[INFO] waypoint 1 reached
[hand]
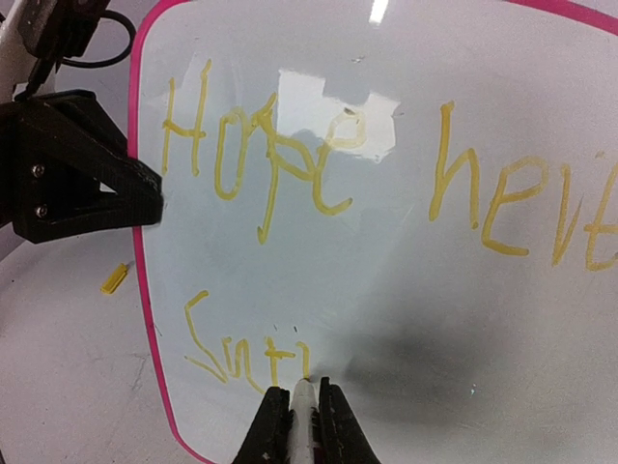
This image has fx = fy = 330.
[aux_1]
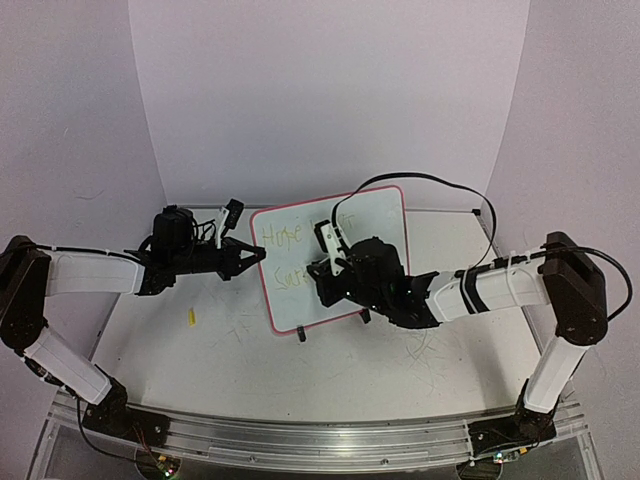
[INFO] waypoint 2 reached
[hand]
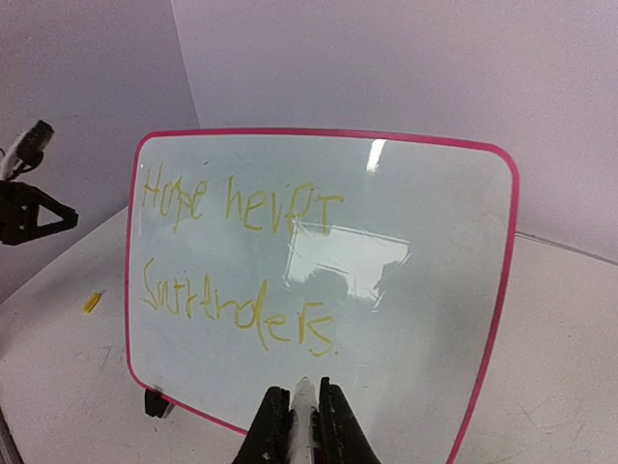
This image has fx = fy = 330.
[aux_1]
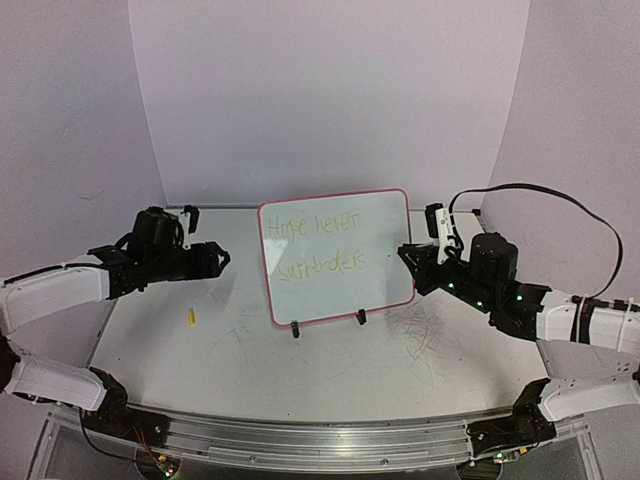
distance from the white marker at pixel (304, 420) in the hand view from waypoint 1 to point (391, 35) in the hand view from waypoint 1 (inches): 4.6
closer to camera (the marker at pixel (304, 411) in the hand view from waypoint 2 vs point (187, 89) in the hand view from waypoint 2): marker at pixel (304, 411) in the hand view from waypoint 2
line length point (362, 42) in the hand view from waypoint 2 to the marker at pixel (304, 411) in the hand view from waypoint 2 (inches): 22.2
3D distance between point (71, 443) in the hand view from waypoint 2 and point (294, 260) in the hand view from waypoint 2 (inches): 14.5
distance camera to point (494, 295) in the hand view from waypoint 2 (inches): 8.1
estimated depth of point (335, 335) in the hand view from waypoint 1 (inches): 5.1
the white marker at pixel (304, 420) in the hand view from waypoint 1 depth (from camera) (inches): 3.0
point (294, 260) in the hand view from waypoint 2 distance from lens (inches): 10.2
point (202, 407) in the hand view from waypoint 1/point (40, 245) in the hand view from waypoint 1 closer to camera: point (202, 407) in the hand view from waypoint 1
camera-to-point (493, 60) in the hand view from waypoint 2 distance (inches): 15.3
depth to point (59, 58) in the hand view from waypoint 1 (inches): 4.7
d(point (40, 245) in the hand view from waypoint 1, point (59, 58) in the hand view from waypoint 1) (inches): 17.4
